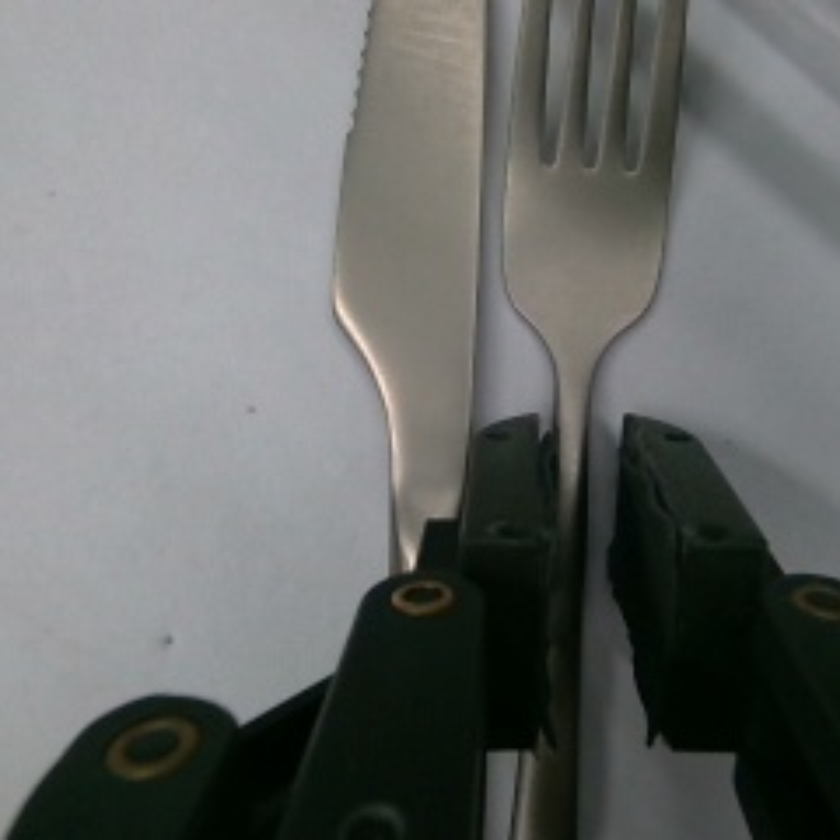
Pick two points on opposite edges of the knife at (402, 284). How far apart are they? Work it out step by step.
True size ~ 2.0 cm
Edge pixels: (333, 282), (473, 288)
Size in pixels = sqrt((473 - 333)**2 + (288 - 282)**2) = 140 px
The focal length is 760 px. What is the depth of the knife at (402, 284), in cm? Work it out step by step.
Distance from the camera = focal length * true size / size in pixels = 760 * 2.0 / 140 = 10.9 cm
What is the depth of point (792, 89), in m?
0.11
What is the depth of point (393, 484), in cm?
10.9
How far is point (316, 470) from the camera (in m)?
0.11
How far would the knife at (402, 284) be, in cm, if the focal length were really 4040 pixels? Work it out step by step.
Distance from the camera = focal length * true size / size in pixels = 4040 * 2.0 / 140 = 57.7 cm
